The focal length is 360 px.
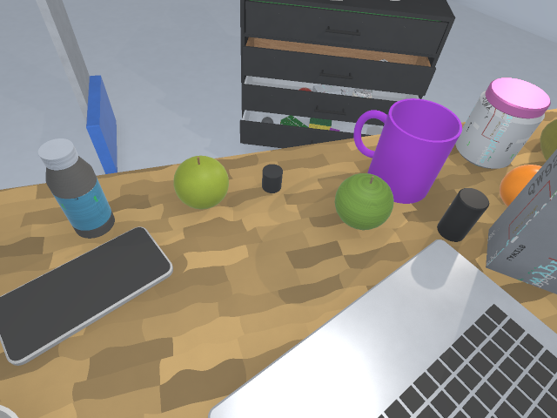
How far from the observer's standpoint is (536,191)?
36.2cm

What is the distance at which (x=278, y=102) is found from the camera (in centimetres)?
148.7

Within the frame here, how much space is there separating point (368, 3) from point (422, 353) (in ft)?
4.431

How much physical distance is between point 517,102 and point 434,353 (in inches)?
13.21

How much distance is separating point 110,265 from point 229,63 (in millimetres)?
2205

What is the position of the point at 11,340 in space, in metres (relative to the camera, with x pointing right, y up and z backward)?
(-0.239, -0.118, -0.323)

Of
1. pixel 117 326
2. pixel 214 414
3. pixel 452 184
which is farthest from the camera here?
pixel 452 184

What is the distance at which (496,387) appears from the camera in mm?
320

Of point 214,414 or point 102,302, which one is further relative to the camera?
point 102,302

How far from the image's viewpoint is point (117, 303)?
35.2cm

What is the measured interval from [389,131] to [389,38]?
1120mm

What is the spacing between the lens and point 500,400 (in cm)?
31.4

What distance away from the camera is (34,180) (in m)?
1.581

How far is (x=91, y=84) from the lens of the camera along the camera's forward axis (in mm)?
1622

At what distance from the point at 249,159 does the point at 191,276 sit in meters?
0.195

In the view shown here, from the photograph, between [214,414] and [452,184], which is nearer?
[214,414]

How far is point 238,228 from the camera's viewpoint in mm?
430

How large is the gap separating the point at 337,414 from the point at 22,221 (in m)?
0.396

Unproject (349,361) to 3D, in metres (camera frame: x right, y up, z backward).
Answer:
(0.064, -0.138, -0.327)

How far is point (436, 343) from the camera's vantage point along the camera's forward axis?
34.3 cm

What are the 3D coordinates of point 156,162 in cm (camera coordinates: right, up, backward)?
(-57.7, 22.0, -170.3)

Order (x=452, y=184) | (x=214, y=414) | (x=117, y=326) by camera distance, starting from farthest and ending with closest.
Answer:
(x=452, y=184) → (x=117, y=326) → (x=214, y=414)

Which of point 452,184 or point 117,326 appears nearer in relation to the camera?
point 117,326
